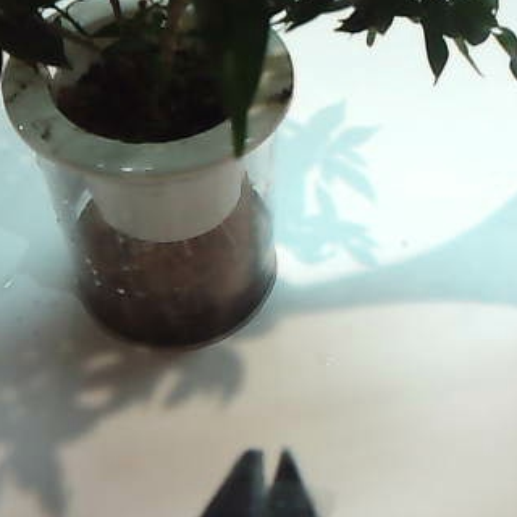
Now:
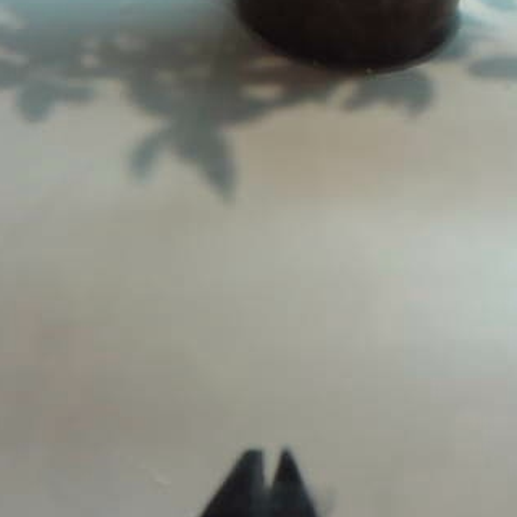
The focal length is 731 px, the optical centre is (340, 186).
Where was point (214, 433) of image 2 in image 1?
out of view
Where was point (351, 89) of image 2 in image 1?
[173, 381]
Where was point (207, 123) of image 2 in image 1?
[44, 443]
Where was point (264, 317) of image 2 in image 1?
out of view
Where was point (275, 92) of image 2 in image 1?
[105, 397]
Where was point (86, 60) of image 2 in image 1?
out of view
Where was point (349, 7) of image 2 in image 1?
[167, 314]
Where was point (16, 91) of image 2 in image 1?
out of view
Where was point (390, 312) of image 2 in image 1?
out of view
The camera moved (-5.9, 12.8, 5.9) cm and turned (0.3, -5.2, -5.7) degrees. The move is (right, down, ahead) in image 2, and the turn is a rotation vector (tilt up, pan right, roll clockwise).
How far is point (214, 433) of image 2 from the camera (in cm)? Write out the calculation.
Match in image 1: out of view, so can't triangulate
Depth by eye ≈ 20.0 cm
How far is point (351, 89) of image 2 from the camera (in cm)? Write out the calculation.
Match in image 1: (173, 381)
Lens distortion: small
Without the rotation = (173, 381) rotated by (-0.3, 5.2, 5.7) degrees = (223, 368)
Shift in y = 368 - 89 = 279 px
Pixels from centre = 368 - 186 = 182 px
Depth = (focal length × move down - pixels from centre × move ahead) / shift = (731 × 12.8 - 182 × 5.9) / 279 = (9356.8 - 1073.8) / 279 = 8283 / 279 = 29.7 cm
